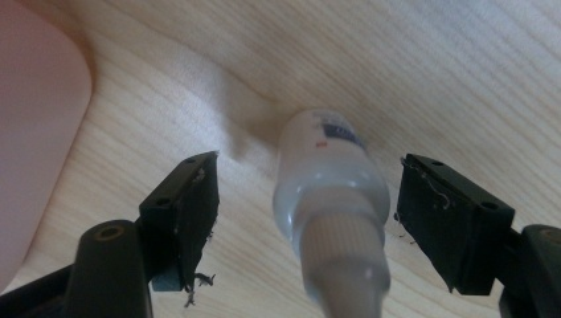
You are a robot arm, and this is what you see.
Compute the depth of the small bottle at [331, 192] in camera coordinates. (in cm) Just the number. 6.6
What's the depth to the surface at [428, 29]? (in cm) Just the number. 10.1
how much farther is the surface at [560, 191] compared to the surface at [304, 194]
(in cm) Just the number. 5.7
